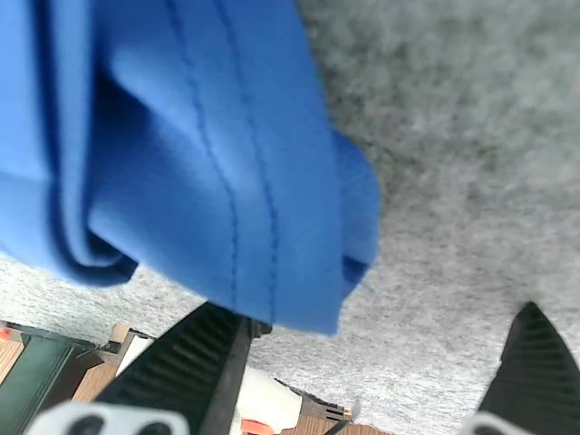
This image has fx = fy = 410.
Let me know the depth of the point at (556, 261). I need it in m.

It's about 0.092m away.

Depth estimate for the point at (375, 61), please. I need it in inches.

Depth: 2.6in.

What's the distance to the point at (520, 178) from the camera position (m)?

The camera is 0.076m from the point at (520, 178).

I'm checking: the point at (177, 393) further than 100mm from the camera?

no

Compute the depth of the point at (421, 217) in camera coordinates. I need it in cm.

The point at (421, 217) sits about 9.1cm away.

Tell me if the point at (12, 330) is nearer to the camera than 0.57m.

yes

